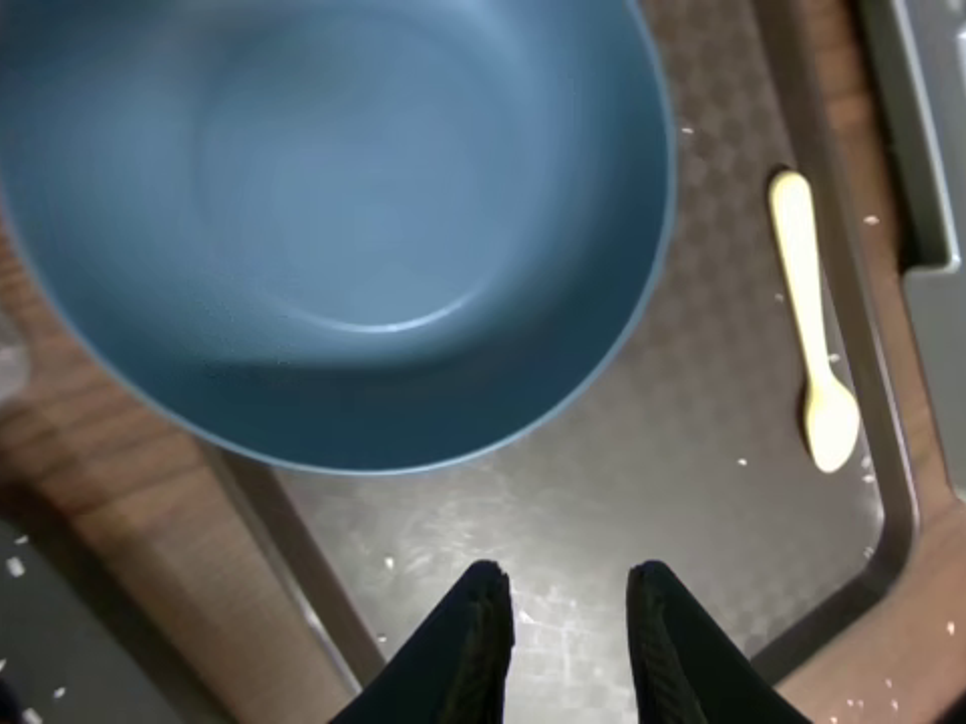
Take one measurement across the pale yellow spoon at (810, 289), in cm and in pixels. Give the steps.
Real size ≈ 15.8 cm
Edge pixels: (792, 172), (839, 466)
Size in the image = √((839 - 792)² + (466 - 172)²) = 298 px
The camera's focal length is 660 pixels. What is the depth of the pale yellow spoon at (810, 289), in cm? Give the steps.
Depth = focal length × real size / size in the image = 660 × 15.8 / 298 = 35.0 cm
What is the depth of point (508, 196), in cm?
26.6
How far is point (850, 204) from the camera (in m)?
0.320
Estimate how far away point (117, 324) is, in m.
0.188
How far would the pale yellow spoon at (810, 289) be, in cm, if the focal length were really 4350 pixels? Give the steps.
Depth = focal length × real size / size in the image = 4350 × 15.8 / 298 = 230.6 cm
